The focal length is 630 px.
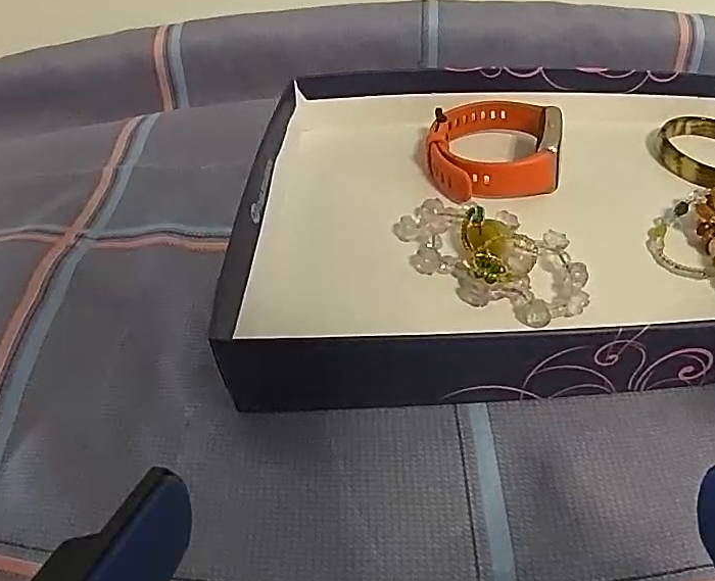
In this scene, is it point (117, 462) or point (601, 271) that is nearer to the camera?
point (117, 462)

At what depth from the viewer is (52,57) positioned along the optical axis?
383mm

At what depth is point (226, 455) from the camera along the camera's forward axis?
181 millimetres

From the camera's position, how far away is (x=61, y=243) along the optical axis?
26.7 cm

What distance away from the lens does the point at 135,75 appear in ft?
1.244

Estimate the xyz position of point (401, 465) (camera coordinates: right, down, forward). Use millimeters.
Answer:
(12, 50, 175)

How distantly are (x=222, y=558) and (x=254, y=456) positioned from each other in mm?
34

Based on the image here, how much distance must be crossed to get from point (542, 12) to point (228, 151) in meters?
0.210

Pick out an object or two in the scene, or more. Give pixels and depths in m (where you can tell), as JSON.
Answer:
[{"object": "brown bangle", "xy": [714, 144]}, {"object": "padded headboard", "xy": [436, 44], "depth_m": 0.361}, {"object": "yellow charm", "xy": [496, 263], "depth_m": 0.218}, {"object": "purple plaid cover", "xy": [27, 412], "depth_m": 0.197}, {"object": "dark blue box lid", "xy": [538, 370], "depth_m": 0.175}, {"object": "orange smartwatch", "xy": [491, 149]}]

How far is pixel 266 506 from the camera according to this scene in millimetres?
167

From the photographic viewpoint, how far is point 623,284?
218 mm

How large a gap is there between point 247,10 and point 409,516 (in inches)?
13.18

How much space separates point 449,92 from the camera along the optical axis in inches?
12.16

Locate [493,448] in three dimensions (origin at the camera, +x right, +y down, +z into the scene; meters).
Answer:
(0.039, 0.046, 0.175)

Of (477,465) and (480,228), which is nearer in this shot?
(477,465)

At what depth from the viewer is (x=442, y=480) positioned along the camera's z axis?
16.9cm

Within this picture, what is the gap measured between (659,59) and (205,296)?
1.023 ft

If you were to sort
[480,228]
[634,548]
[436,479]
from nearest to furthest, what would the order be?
[634,548], [436,479], [480,228]
